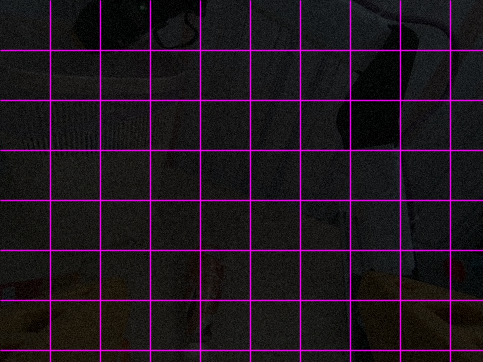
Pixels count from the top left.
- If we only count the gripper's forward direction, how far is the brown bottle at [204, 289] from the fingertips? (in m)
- The approach depth from the fingertips to the brown bottle at [204, 289] is about 0.238 m.
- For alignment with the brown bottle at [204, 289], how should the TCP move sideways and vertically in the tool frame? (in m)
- You point straight at the brown bottle at [204, 289] after moving 0.051 m to the left and 0.254 m down.
